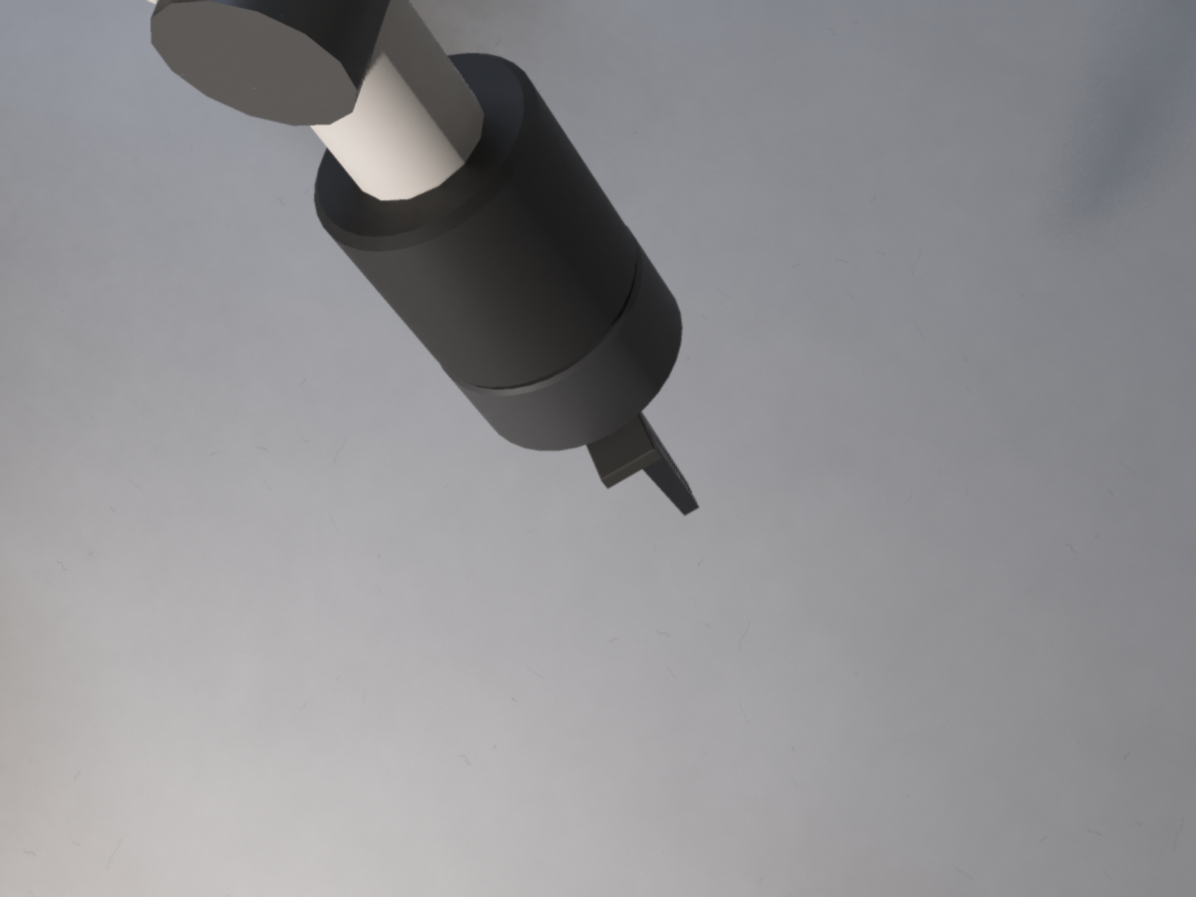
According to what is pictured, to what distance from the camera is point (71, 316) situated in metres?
0.914

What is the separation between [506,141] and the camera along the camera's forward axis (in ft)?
1.733

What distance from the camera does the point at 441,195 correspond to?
527 millimetres

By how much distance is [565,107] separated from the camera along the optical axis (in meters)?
0.956

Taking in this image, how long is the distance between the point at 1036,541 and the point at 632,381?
1.149ft

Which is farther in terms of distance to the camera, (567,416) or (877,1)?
(877,1)

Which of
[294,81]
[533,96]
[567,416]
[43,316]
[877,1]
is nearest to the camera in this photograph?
[294,81]

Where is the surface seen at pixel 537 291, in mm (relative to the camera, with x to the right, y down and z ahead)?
(-18, -46, 550)

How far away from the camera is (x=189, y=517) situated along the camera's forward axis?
878 millimetres

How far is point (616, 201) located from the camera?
937 mm

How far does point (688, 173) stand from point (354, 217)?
426 millimetres

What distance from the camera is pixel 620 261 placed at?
1.884ft

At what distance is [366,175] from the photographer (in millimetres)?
528

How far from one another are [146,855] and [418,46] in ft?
1.490

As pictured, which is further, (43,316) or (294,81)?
(43,316)

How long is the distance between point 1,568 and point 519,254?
43.2 centimetres

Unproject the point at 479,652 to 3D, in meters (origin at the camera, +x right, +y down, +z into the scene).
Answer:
(-0.054, 0.093, 0.856)

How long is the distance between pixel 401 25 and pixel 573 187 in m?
0.076

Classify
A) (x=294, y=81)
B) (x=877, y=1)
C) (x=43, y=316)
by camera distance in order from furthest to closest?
(x=877, y=1)
(x=43, y=316)
(x=294, y=81)

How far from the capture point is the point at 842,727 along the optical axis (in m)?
0.845

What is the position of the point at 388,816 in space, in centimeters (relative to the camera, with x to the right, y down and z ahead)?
(-9.3, 16.4, 83.0)

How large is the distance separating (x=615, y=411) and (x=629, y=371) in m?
0.015

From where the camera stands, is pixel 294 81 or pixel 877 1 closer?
pixel 294 81
